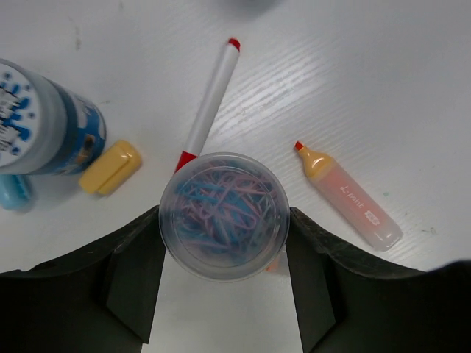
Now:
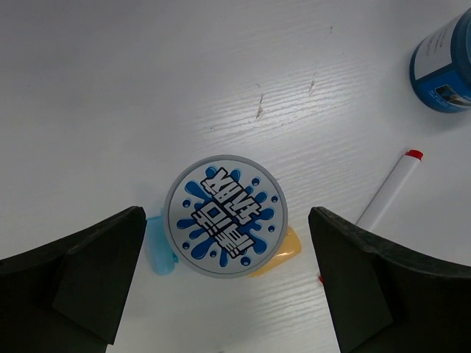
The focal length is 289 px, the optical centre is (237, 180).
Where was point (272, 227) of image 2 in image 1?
[32, 114]
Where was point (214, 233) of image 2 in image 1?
out of view
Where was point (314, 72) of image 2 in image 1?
out of view
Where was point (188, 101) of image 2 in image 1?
[11, 50]
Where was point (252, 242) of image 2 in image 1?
[18, 132]
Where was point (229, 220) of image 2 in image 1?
out of view
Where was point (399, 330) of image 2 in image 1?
on the gripper
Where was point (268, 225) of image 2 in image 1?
[28, 113]
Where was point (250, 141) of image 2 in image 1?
[75, 73]
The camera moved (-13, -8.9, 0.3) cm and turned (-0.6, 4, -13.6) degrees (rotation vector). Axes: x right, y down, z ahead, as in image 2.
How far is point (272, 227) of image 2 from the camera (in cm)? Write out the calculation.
In image 1: (32, 114)
Lens distortion: small
Without the rotation = (32, 114) rotated by (0.6, -4, 13.6) degrees = (23, 56)
Shift in x = 23 − 272 = -249 px
Pixels from centre = 23 − 237 = -214 px
Depth = (focal length × move right − pixels from centre × move ahead) ÷ shift = (289 × (-13) − (-214) × 0.3) ÷ (-249) = (-3757 − (-64.2)) ÷ (-249) = -3692.8 ÷ (-249) = 14.8 cm
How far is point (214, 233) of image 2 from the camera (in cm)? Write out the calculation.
In image 1: out of view, so can't triangulate
Depth ≈ 14.5 cm
